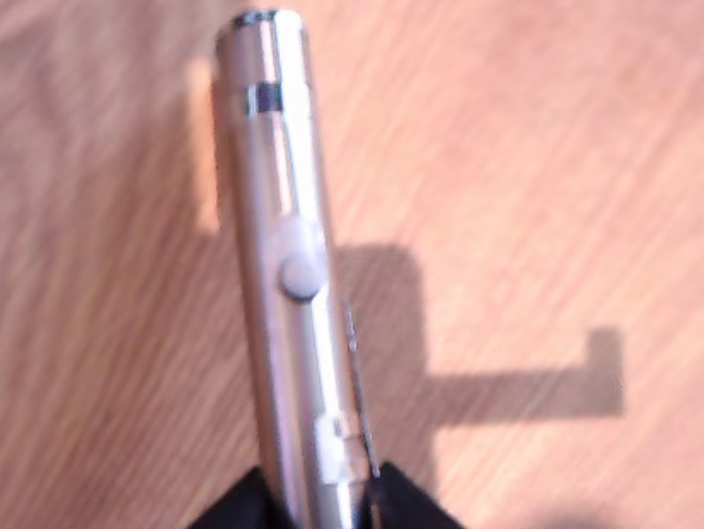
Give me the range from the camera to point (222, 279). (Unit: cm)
15.1 cm from the camera.

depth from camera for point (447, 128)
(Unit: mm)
Somewhere near 155 mm.

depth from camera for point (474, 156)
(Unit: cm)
Roughly 15.6 cm from the viewpoint.

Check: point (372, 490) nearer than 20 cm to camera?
Yes.

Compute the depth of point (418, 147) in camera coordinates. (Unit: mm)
Depth: 154 mm.

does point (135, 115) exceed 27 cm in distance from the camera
No.

